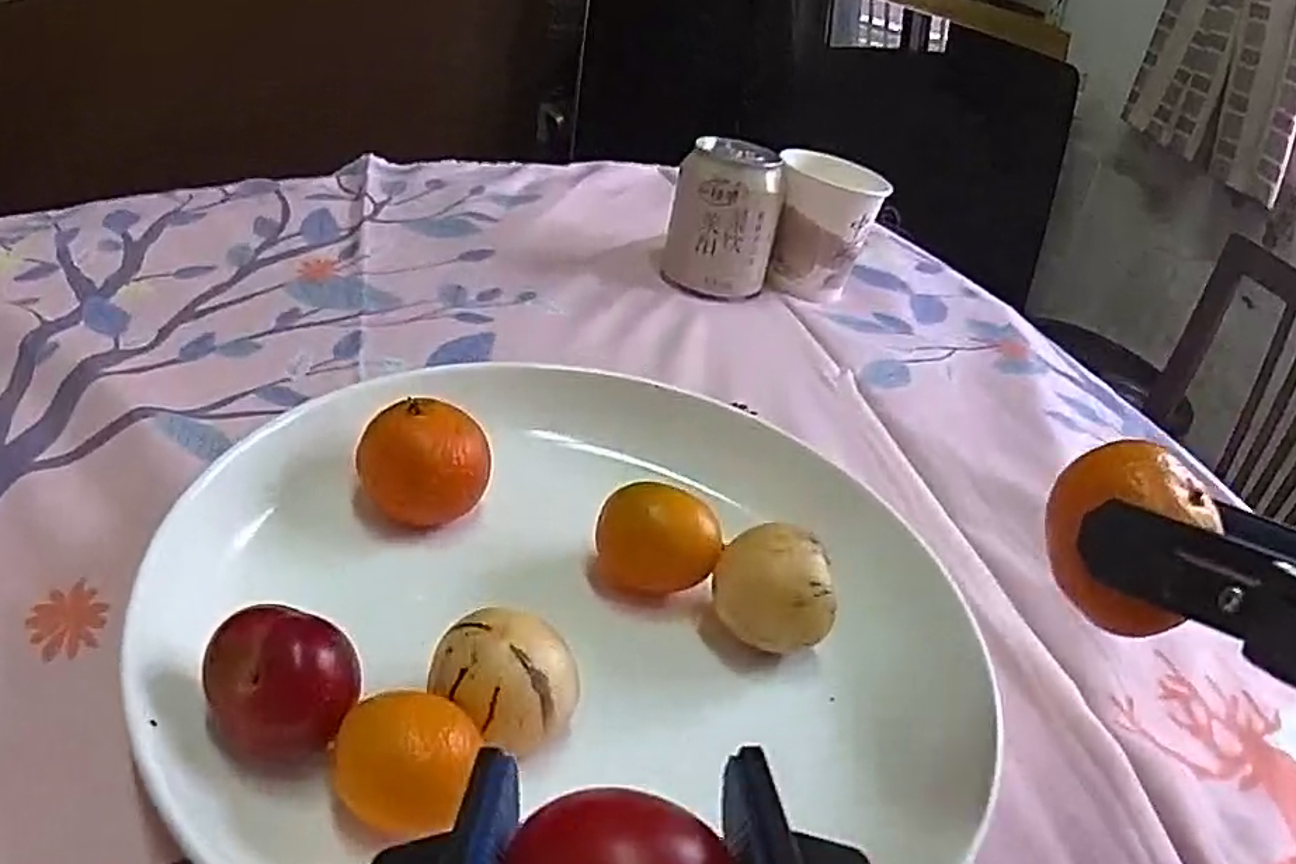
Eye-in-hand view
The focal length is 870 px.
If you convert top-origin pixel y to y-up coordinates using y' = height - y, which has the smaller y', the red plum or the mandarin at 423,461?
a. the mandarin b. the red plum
b
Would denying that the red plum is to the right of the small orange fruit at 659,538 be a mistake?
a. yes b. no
b
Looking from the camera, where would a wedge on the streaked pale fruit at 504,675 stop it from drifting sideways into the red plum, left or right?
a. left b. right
a
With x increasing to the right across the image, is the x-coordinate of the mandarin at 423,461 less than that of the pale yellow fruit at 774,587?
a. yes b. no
a
